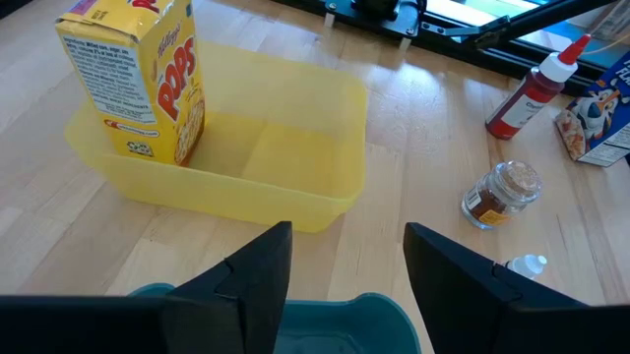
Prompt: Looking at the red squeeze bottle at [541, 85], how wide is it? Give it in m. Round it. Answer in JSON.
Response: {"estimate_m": 0.03}

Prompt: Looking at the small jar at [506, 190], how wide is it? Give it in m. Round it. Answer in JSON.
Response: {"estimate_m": 0.04}

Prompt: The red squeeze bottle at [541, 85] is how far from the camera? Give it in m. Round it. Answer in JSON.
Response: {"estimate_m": 0.31}

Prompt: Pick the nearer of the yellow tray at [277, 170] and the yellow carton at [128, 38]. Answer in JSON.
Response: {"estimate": "yellow carton"}

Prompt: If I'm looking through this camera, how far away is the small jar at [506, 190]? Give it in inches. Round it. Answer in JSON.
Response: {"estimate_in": 10}

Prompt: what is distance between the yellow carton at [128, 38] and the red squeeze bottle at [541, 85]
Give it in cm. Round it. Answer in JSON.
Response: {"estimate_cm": 35}

